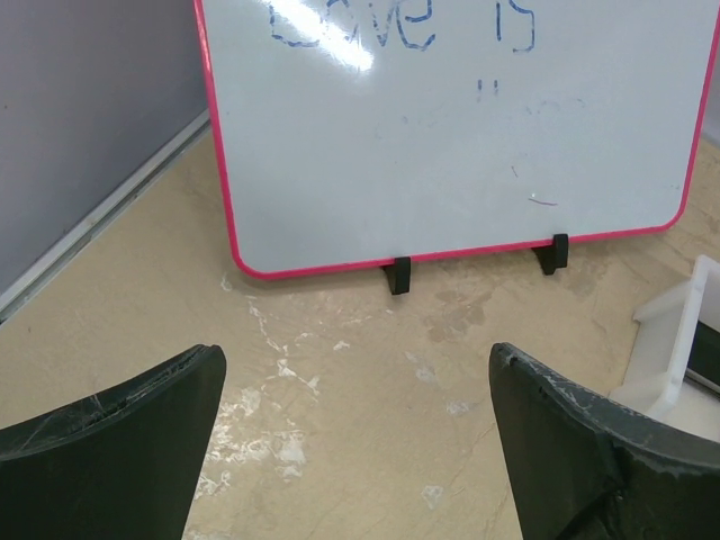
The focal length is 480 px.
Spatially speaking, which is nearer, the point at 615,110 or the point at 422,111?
the point at 422,111

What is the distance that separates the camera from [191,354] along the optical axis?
5.05 inches

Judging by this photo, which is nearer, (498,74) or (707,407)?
(498,74)

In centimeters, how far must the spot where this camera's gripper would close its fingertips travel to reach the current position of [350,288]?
26.9

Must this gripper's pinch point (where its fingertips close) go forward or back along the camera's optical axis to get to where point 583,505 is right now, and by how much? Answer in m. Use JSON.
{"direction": "back", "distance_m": 0.068}

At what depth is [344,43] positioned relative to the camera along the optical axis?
0.340 meters

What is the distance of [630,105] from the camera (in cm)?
39.7

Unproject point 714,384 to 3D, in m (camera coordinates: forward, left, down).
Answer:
(0.415, -0.318, 0.102)

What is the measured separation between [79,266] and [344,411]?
24.0 centimetres

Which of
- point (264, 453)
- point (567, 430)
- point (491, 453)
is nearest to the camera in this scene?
point (567, 430)

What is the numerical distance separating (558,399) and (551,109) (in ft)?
1.148

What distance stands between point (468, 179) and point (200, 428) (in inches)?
12.49

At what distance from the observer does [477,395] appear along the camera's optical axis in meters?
0.394

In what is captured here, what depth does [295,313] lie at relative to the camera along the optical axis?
40.1cm

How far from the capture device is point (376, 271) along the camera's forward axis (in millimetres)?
427

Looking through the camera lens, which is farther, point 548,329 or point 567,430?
point 548,329

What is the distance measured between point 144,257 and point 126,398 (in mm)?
334

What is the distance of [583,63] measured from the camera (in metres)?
0.377

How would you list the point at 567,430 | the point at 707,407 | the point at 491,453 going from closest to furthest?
the point at 567,430, the point at 491,453, the point at 707,407

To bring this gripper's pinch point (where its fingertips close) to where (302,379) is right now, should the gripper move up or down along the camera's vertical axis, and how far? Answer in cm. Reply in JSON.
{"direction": "down", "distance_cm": 5.9}

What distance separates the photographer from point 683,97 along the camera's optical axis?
40.3 cm

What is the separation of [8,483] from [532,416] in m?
0.094

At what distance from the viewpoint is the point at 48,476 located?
70 mm

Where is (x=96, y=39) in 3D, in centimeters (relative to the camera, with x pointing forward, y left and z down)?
(35.9, 19.2, -16.8)

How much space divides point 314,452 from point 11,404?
0.215 metres

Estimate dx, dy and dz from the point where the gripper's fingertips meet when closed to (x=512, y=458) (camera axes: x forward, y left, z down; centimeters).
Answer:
(-2.7, -4.1, 2.2)

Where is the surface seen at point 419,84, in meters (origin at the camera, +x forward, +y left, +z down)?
(0.360, -0.044, -0.138)
